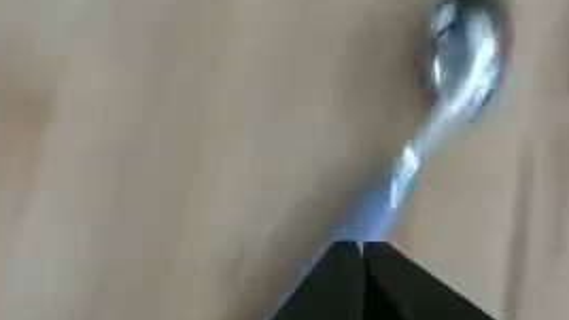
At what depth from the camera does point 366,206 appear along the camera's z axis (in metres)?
0.185

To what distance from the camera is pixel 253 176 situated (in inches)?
7.07

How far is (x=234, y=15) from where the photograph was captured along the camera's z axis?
0.609ft

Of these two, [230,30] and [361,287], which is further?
[230,30]

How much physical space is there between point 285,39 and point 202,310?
0.075 meters

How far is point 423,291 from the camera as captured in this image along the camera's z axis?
0.086 m

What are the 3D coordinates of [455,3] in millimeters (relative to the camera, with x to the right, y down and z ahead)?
(50, -46, 201)

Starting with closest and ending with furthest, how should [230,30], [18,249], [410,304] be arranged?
1. [410,304]
2. [18,249]
3. [230,30]

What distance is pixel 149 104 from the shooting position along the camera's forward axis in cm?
17.6

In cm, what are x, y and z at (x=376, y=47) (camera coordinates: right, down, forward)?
(2.6, -3.2, 19.5)

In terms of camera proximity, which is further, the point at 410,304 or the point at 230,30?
the point at 230,30

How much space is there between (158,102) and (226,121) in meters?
0.018

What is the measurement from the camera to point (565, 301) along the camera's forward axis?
0.196 metres

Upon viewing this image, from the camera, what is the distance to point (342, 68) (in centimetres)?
19.1

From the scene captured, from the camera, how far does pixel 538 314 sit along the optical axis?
19.3 centimetres

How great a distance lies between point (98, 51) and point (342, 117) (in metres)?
0.066

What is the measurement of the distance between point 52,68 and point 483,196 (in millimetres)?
121
